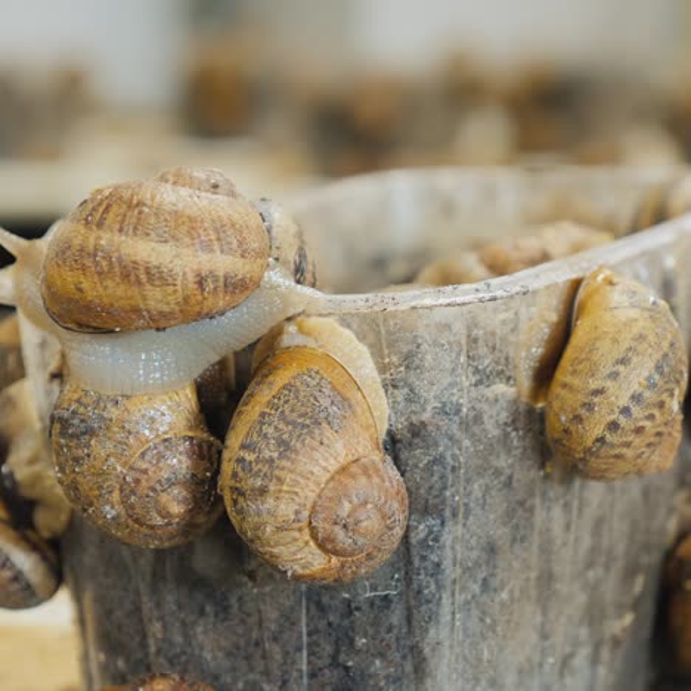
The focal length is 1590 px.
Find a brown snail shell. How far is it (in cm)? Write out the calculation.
Position in the image: (312, 470)
Edges: (273, 337), (341, 579)
Apparent size = √((341 - 273)² + (579 - 337)²) = 251 px
True size ≈ 3.4 cm
Distance = focal length · true size / apparent size = 1590 · 3.4 / 251 = 21.5 cm
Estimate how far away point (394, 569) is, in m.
0.237
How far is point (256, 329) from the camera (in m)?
0.227
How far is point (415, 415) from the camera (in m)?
0.232
